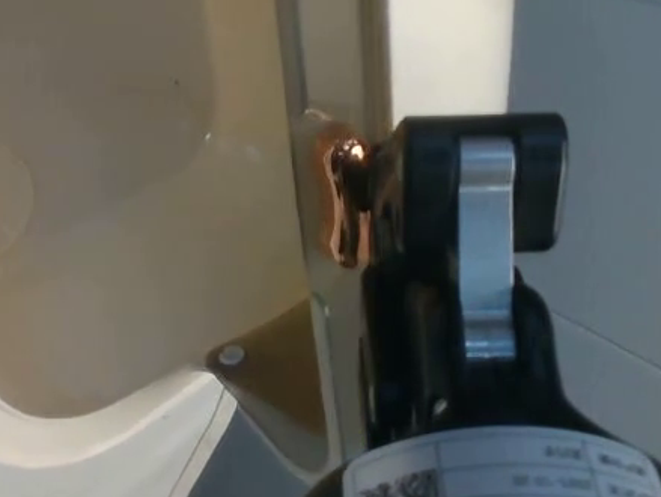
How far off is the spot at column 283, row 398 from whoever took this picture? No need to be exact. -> About 0.41 meters
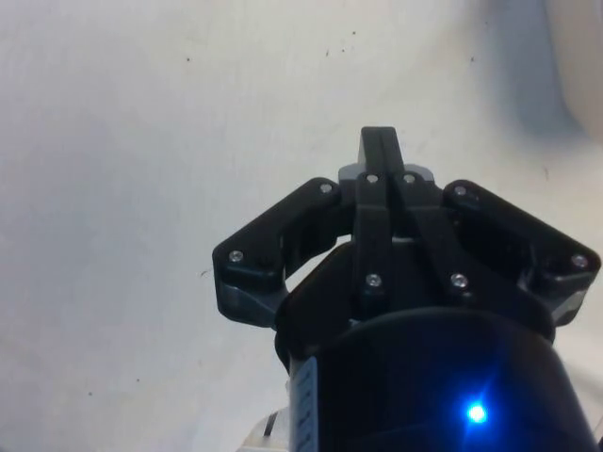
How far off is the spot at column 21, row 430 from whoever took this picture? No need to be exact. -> About 0.71 meters
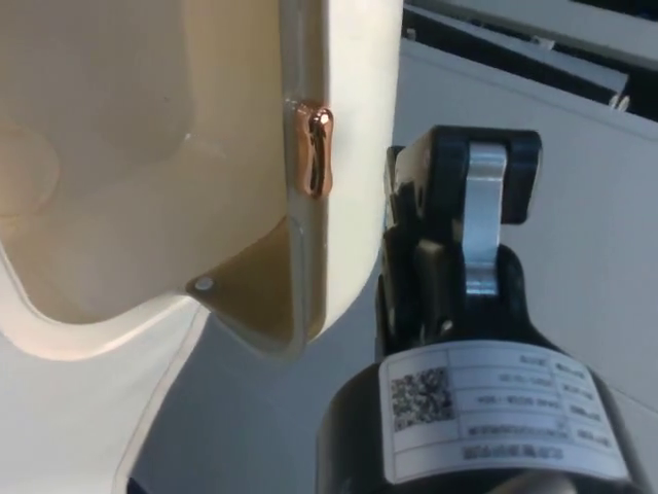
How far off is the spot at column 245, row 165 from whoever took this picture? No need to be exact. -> About 0.51 meters
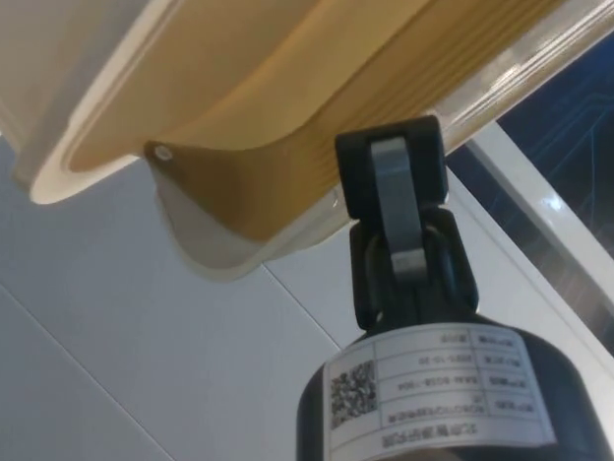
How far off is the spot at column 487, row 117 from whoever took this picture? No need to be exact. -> About 0.31 meters
